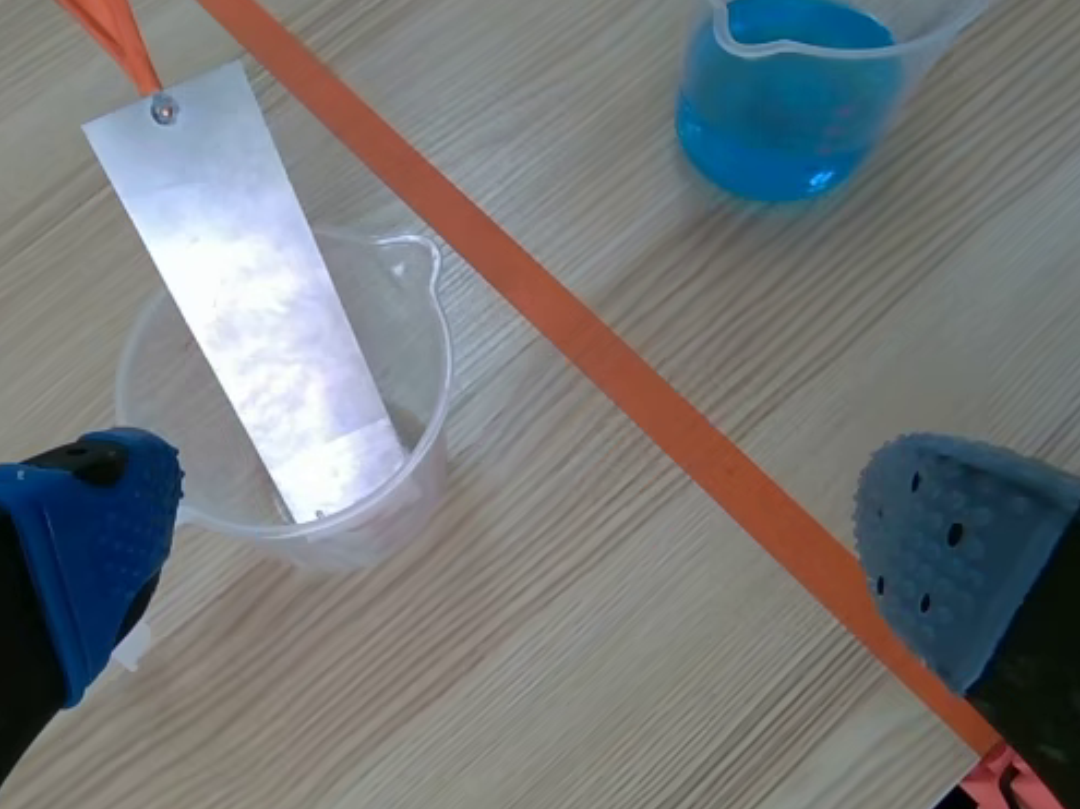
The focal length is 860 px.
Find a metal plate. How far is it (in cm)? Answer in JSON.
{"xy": [190, 158], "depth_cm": 22.4}
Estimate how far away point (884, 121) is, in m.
0.29
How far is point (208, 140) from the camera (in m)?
0.22
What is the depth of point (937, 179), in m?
0.33
